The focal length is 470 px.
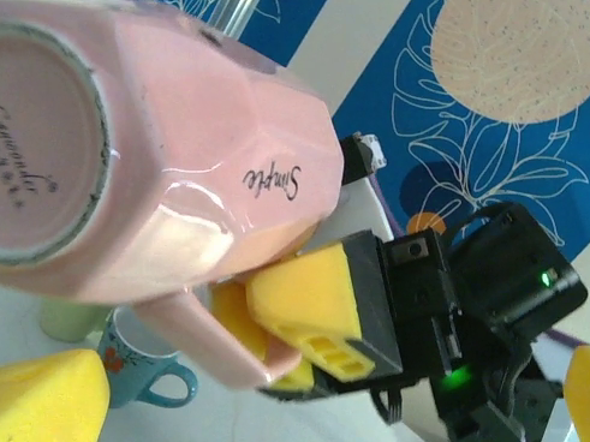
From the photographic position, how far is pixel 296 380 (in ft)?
0.623

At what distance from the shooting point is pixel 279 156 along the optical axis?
12.5cm

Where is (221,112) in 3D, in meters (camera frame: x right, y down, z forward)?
(-0.016, -0.024, 0.104)

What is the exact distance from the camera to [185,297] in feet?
0.387

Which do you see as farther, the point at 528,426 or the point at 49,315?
the point at 49,315

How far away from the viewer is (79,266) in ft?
0.303

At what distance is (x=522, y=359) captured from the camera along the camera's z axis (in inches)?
10.90

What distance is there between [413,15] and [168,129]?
0.679m

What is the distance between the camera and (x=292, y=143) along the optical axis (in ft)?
0.429

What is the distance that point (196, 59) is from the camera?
0.333 ft

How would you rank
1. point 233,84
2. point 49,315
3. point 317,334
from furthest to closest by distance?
point 49,315, point 317,334, point 233,84

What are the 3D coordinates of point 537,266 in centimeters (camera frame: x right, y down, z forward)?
(13.1, 2.4, 24.8)

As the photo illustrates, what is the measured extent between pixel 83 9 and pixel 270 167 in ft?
0.176

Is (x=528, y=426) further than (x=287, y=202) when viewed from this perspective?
Yes

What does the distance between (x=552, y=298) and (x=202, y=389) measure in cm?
46.4

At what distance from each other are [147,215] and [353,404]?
2.336 feet

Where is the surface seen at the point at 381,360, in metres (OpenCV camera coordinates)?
(0.033, 0.053, 0.179)

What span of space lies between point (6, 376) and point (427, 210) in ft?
2.279

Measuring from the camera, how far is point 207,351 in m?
0.134

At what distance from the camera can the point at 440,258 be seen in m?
0.217

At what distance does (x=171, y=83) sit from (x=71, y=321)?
514 millimetres

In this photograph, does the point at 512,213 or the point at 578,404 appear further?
the point at 512,213

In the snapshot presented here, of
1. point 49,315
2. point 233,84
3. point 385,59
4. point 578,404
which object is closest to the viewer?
point 578,404
